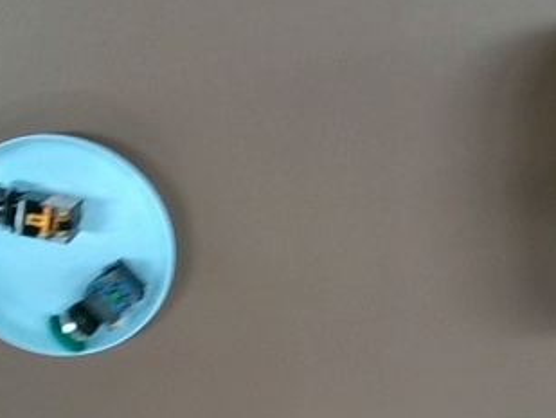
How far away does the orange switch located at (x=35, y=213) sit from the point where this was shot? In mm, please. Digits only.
522
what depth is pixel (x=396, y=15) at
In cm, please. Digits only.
52.2
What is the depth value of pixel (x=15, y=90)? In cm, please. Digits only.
53.0
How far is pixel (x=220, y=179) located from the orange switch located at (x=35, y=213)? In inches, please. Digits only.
5.7
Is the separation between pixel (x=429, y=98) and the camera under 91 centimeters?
yes
